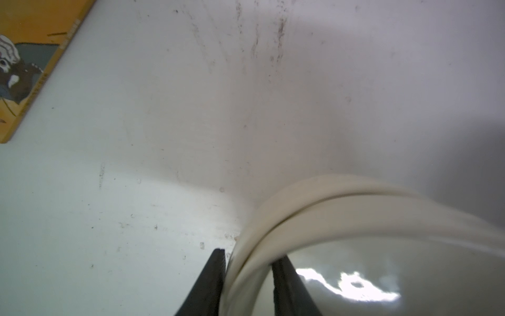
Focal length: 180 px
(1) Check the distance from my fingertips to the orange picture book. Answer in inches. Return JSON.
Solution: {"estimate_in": 7.2}
